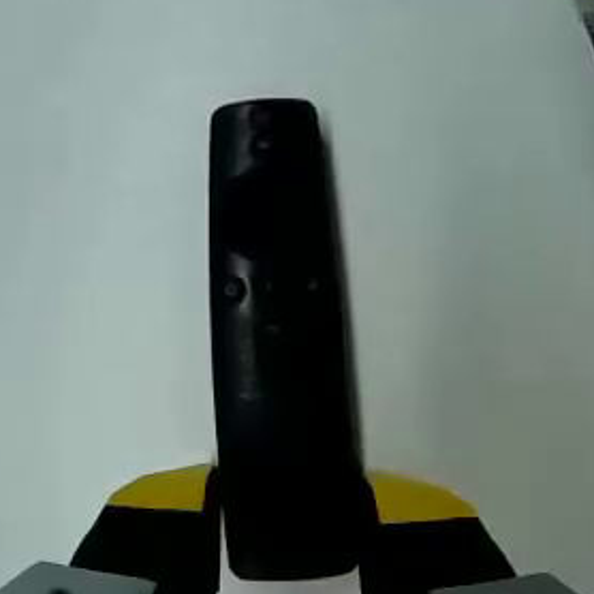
Query: I'm wondering whether the long black remote control is less wide than 0.71 inches. Write 1 for yes and 0 for no.
Result: 0
